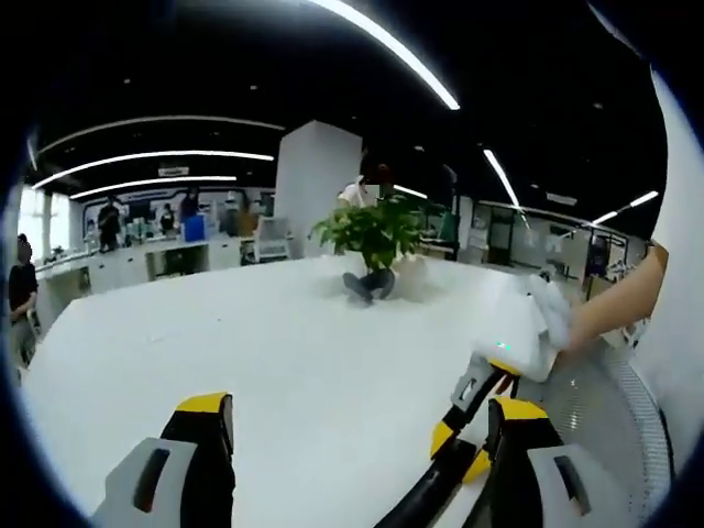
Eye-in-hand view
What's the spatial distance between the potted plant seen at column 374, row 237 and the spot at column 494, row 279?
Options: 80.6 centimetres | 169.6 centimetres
80.6 centimetres
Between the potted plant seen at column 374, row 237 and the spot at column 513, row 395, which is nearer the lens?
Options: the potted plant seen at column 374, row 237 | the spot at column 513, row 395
the spot at column 513, row 395
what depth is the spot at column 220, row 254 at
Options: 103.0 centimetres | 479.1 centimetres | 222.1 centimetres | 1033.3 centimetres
222.1 centimetres
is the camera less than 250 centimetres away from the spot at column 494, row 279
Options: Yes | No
Yes
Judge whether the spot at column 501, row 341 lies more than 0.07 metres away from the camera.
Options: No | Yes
Yes
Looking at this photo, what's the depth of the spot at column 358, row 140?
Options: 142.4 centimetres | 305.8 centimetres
305.8 centimetres
